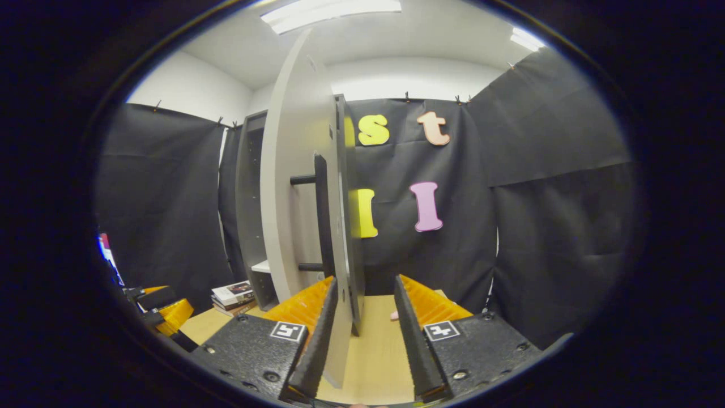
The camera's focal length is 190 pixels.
1. How far do you reckon pixel <416, 277> is from pixel <504, 206>?
[A] 139.1 cm [B] 70.1 cm [C] 276.1 cm
[B] 70.1 cm
2. In terms of distance to the camera, which is greater: pixel <416, 277> or pixel <504, 206>?
[A] pixel <416, 277> [B] pixel <504, 206>
[A] pixel <416, 277>
3. depth of pixel <233, 196>
[A] 103.5 cm [B] 54.4 cm [C] 197.2 cm [D] 28.5 cm
[A] 103.5 cm
4. how far away is pixel <480, 253> from the camera in this shot
[A] 150.0 cm [B] 32.4 cm [C] 90.0 cm [D] 54.0 cm
[C] 90.0 cm
